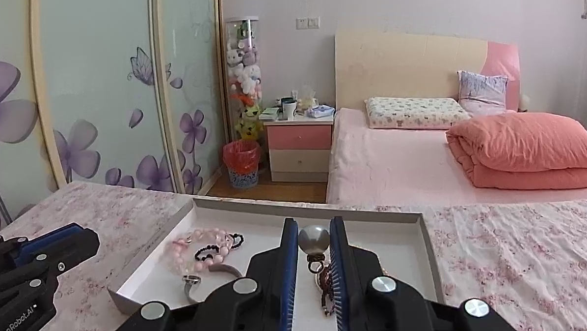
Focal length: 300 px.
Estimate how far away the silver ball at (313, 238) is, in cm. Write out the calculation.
Physical span ≈ 1.2 cm
Edge pixels: (313, 225), (313, 255)
Span in pixels = 255 - 225 = 30 px
Distance = focal length × physical span / span in pixels = 300 × 1.2 / 30 = 12.0 cm
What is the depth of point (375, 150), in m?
1.50
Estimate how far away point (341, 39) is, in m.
2.09
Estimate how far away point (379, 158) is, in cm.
142.4
